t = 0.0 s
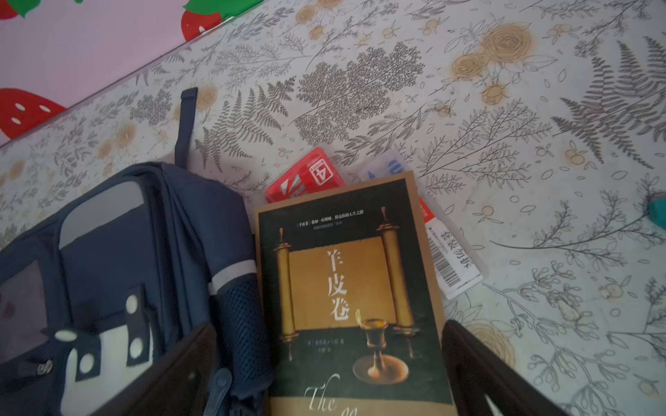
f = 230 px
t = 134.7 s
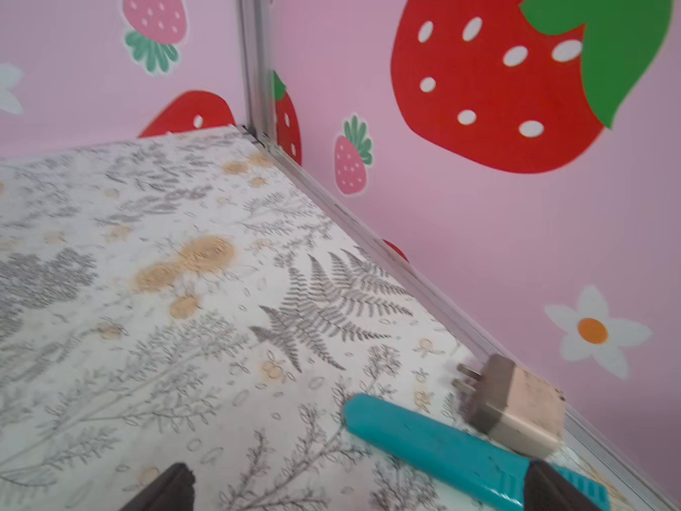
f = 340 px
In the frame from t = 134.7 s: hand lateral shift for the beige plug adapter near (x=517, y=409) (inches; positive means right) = 4
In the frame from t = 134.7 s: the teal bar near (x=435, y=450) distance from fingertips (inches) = 4
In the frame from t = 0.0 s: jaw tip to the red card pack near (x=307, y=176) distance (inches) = 7
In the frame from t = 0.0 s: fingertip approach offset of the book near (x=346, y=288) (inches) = 3
